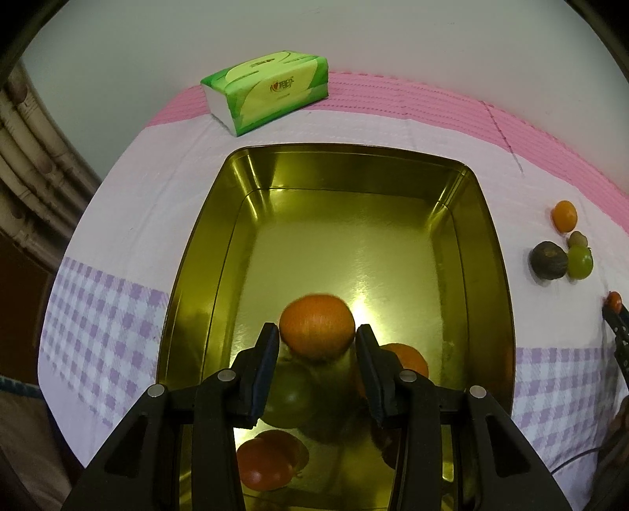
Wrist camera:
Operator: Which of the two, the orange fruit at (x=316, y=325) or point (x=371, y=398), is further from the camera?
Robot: orange fruit at (x=316, y=325)
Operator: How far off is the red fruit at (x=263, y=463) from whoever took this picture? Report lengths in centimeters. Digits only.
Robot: 9.1
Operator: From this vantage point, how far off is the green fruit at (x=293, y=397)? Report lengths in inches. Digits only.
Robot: 4.0
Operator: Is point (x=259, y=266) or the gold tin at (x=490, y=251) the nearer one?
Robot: gold tin at (x=490, y=251)
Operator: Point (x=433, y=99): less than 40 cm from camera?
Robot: yes
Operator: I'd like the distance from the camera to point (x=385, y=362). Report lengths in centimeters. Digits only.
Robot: 8.5
